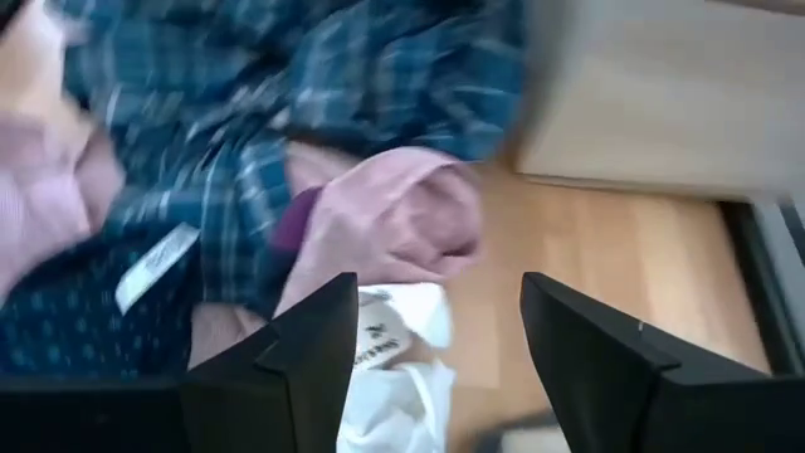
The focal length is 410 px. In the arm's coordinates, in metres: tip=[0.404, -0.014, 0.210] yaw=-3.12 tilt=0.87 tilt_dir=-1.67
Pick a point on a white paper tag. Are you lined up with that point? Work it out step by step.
White paper tag: pixel (171, 247)
Spot straight below the gripper: (386, 377)
Error right in the picture ≈ -0.122 m
Error up in the picture ≈ 0.060 m
Picture right, in the arm's axes = (cos(yaw), sin(yaw)) = (cos(-3.12), sin(-3.12)) = (-1.000, -0.022)
Picture up, in the arm's axes = (-sin(yaw), cos(yaw)) = (0.022, -1.000)
Move = error right × picture right + error up × picture up = -0.122 × (-1.000, -0.022) + 0.060 × (0.022, -1.000) = (0.123, -0.057) m
Target = tip + move = (0.404, -0.014) + (0.123, -0.057) = (0.527, -0.071) m
Length of the move = √(0.123² + (-0.057)²) = 0.136 m
Lined up (within 0.02 m)? 0.136 ≥ 0.02, so no
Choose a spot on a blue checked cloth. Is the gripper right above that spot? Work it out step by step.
Blue checked cloth: pixel (210, 77)
Spot straight below the gripper: (386, 377)
Error right in the picture ≈ -0.142 m
Error up in the picture ≈ 0.215 m
Picture right, in the arm's axes = (cos(yaw), sin(yaw)) = (cos(-3.12), sin(-3.12)) = (-1.000, -0.022)
Picture up, in the arm's axes = (-sin(yaw), cos(yaw)) = (0.022, -1.000)
Move = error right × picture right + error up × picture up = -0.142 × (-1.000, -0.022) + 0.215 × (0.022, -1.000) = (0.147, -0.212) m
Target = tip + move = (0.404, -0.014) + (0.147, -0.212) = (0.551, -0.226) m
Length of the move = √(0.147² + (-0.212)²) = 0.258 m
Lined up (within 0.02 m)? 0.258 ≥ 0.02, so no
